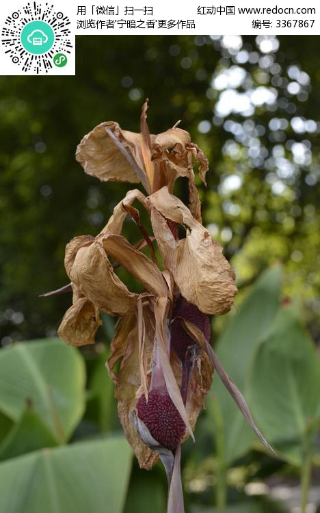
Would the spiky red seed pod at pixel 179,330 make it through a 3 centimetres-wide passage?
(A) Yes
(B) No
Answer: A
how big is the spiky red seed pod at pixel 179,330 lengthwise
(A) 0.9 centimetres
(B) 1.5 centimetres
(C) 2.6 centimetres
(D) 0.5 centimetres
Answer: C
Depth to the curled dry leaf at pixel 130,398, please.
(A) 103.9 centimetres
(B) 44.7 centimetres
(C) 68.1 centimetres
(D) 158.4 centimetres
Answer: B
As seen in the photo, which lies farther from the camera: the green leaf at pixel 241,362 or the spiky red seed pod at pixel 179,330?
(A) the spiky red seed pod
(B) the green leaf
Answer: B
